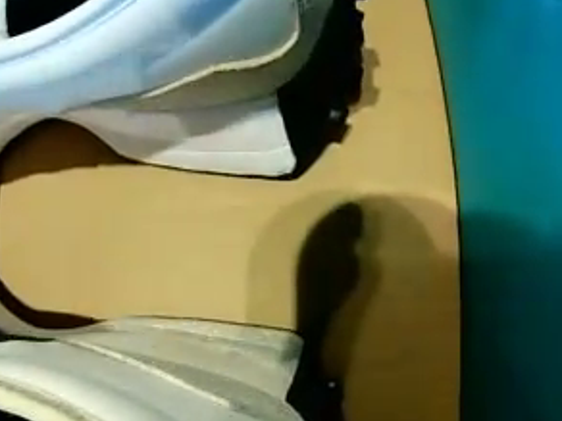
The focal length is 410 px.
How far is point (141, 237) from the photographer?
0.507 ft

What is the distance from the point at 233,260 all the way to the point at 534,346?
105 millimetres

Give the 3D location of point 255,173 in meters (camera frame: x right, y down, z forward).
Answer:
(-0.009, -0.014, 0.149)

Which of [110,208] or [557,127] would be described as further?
[110,208]

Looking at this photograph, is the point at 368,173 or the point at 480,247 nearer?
the point at 480,247

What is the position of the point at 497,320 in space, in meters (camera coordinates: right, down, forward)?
(0.067, 0.031, 0.109)

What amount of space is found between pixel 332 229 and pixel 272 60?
2.73 inches

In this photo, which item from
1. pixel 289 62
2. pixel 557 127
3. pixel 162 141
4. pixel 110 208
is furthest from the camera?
pixel 110 208

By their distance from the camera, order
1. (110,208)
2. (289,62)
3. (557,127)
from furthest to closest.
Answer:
(110,208) → (289,62) → (557,127)

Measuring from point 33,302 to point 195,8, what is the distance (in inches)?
5.68

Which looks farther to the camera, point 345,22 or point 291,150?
point 291,150

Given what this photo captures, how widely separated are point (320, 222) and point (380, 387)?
0.07 metres

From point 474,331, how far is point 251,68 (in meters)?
0.11

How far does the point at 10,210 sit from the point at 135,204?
0.234 feet

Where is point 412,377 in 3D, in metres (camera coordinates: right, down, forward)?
(0.049, 0.060, 0.134)

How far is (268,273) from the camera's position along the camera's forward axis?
147mm

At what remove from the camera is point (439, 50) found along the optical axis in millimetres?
158

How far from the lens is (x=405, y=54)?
16.2 cm

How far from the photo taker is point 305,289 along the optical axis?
0.474 ft

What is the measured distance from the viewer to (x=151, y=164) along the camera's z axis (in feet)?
0.53

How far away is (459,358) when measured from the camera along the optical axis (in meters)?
0.13

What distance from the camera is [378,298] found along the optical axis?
14.1 cm

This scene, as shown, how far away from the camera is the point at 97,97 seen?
0.10 meters
